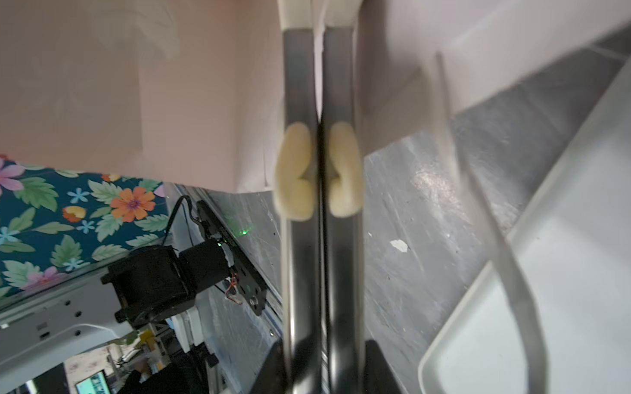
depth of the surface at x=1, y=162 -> 486 mm
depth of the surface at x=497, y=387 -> 172 mm
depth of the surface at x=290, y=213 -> 65 mm
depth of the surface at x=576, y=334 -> 129 mm
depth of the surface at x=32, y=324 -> 301 mm
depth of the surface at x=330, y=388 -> 68 mm
